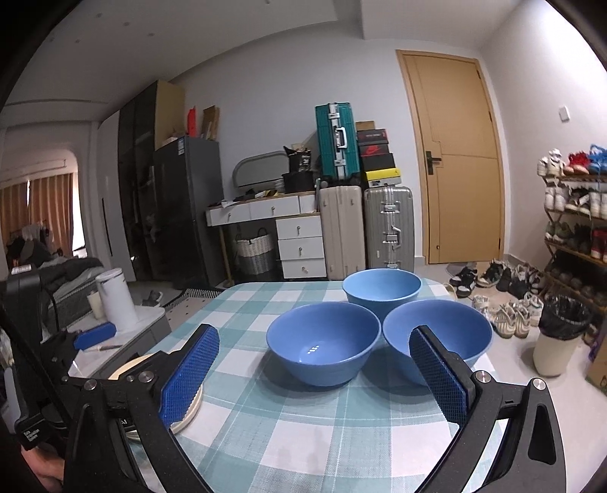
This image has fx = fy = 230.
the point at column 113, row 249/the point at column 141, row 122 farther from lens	the point at column 113, row 249
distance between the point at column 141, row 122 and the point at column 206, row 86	0.83 m
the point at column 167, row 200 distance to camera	1.81 m
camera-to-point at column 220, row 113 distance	1.95 m
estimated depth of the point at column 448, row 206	1.83 m
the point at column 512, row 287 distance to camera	1.21 m
